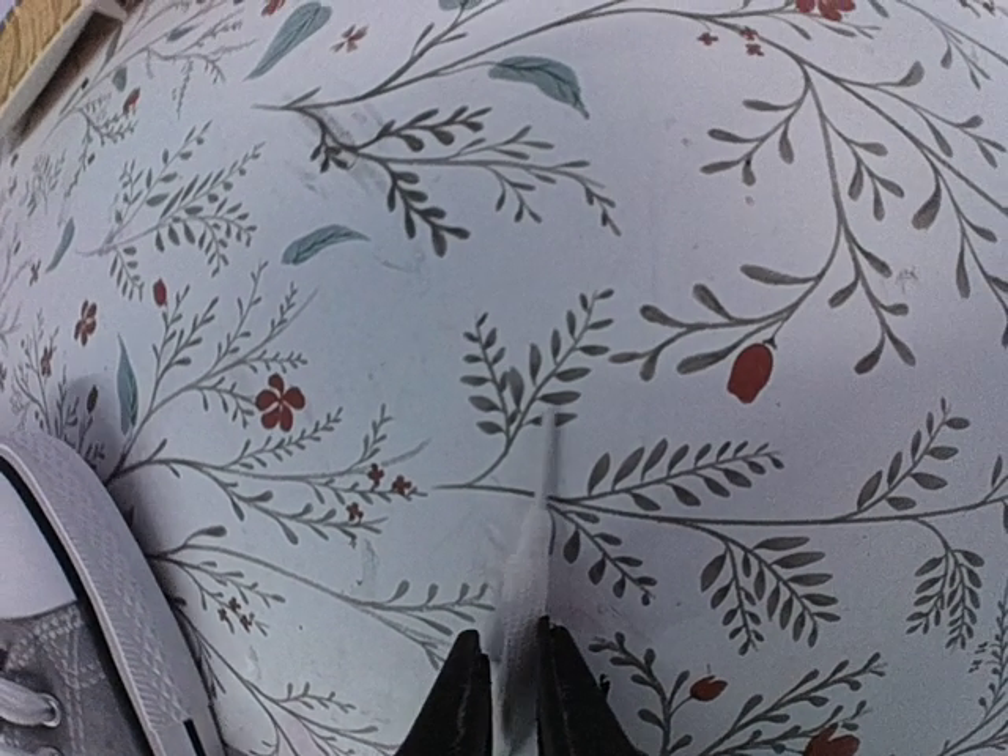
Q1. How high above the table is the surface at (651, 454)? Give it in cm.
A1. 0.0

